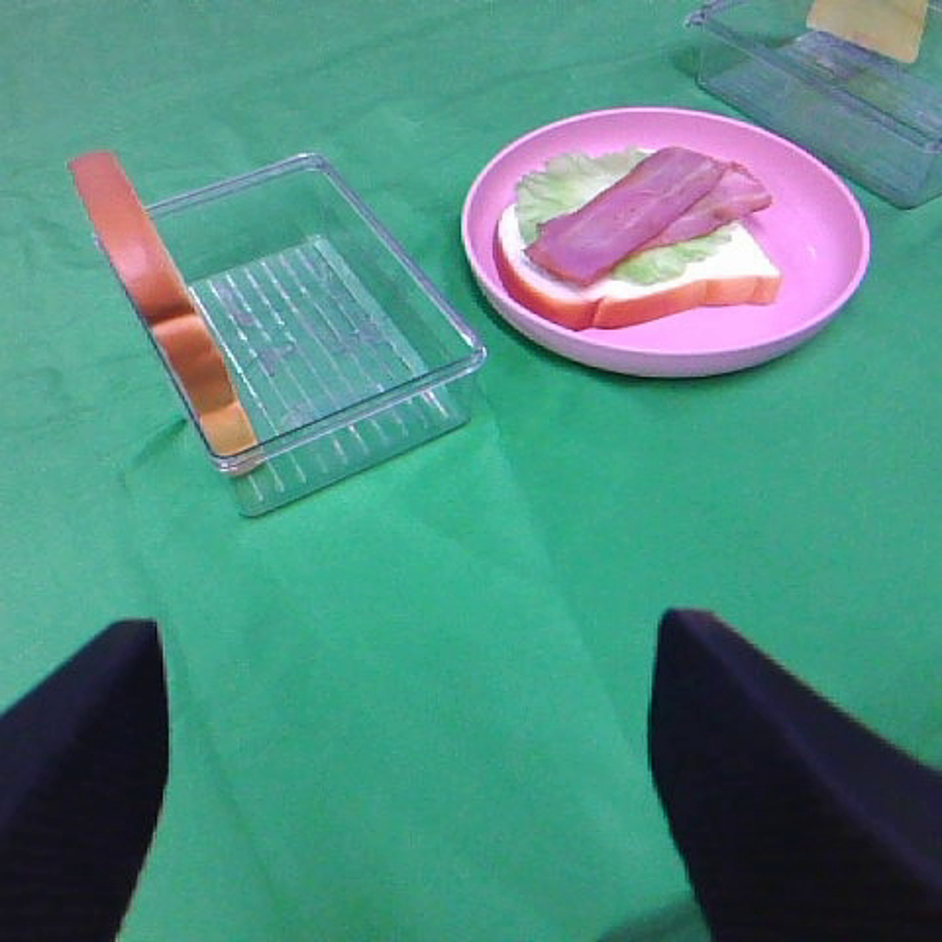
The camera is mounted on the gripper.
Would turning the camera right reduce the error in centring the sandwich?
yes

If the image were mistakenly rotated 180 degrees, which side of centre would the plate at column 811, row 230 land on, left or right?
left

The sandwich should sit in the middle of the final image. Trimming is not allowed, only adding canvas: which side, left or right?
right

Which way should a virtual pan shift the view, right or left, so that the plate at column 811, row 230 drifts toward the edge?
left

